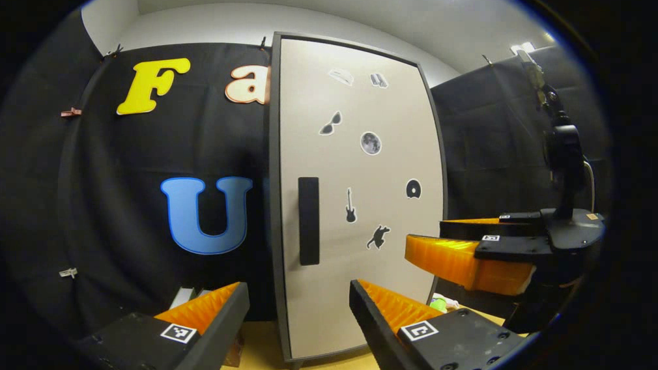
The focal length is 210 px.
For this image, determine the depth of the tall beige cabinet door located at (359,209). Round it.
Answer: 15 inches.
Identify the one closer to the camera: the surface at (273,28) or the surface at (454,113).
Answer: The surface at (273,28).
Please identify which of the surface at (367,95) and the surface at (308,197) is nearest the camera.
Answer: The surface at (308,197).
